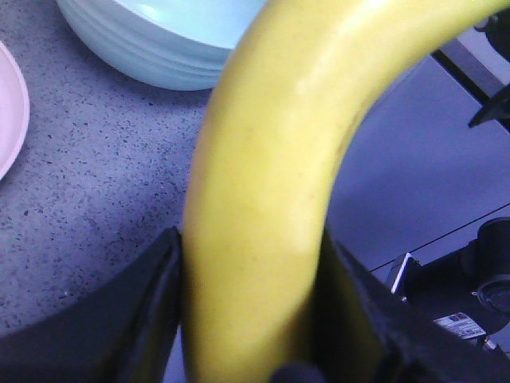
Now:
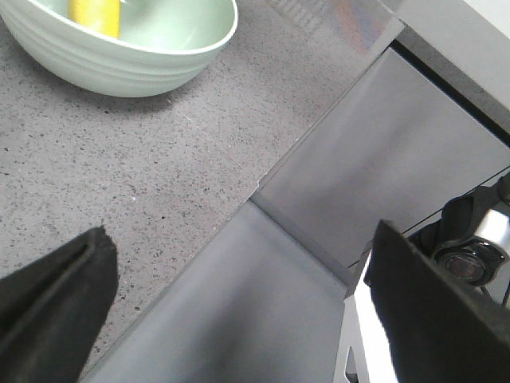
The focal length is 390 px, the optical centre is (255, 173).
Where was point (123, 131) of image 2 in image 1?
[167, 125]
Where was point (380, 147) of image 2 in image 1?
[408, 156]
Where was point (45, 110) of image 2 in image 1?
[90, 98]
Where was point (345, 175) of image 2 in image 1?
[368, 182]
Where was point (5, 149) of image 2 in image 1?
[49, 136]
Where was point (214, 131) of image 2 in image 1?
hidden
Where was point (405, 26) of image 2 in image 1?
hidden
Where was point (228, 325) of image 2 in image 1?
hidden
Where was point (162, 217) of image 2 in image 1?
hidden
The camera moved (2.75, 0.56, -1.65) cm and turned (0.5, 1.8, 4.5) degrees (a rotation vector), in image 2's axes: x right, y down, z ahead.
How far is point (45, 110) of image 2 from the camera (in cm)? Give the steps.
Same point in image 1: (90, 98)
Lens distortion: small
With the camera's turn undone = (90, 98) rotated by (-0.5, -1.8, -4.5) degrees = (70, 114)
Disparity in x = 70 - 45 = 25 px
Pixels from centre = 70 - 255 = -185 px
Depth = (focal length * move right - pixels from centre * move ahead) / disparity = (390 * 2.75 - (-185) * (-1.65)) / 25 = (1072.5 - 305.25) / 25 = 767.25 / 25 = 30.7 cm
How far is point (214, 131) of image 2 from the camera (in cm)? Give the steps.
Same point in image 1: hidden, so can't triangulate
Estimated depth: about 38.8 cm
